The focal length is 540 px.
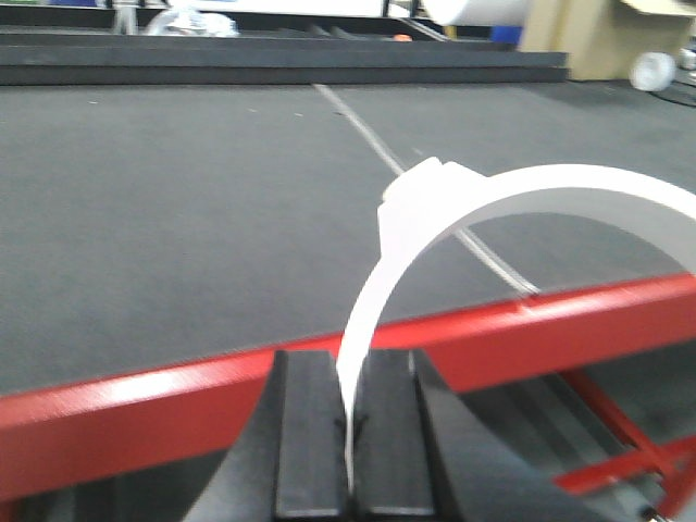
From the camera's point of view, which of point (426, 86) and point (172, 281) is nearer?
point (172, 281)

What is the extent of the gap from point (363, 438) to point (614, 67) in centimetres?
180.8

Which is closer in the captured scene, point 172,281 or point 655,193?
point 655,193

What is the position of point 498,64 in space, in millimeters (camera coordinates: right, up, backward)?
(414, 502, -1518)

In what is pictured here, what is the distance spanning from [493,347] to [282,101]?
808mm

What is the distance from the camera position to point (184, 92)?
1.197 m

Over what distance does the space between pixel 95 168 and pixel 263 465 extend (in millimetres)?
858

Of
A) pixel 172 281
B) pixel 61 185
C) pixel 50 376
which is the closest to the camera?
pixel 50 376

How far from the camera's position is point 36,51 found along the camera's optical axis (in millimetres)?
1034

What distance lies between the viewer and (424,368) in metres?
0.108

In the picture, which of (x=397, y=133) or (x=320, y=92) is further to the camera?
(x=320, y=92)

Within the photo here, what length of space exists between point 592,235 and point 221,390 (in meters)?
0.577

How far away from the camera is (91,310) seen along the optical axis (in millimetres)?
555

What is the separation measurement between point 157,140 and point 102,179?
170 mm

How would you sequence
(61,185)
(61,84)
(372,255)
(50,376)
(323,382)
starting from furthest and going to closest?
1. (61,84)
2. (61,185)
3. (372,255)
4. (50,376)
5. (323,382)

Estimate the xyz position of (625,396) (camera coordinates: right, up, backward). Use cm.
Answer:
(71.0, -39.2, -141.0)

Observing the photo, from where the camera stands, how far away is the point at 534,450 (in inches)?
48.37

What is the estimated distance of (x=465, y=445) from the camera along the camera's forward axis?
0.081 meters

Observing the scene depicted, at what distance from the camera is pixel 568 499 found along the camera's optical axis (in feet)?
0.230

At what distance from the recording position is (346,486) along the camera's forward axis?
0.262 feet

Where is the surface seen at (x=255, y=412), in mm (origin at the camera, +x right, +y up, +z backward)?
(-16, -29, -94)

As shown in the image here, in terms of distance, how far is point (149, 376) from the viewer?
1.570 feet

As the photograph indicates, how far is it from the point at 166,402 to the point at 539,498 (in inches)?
17.75
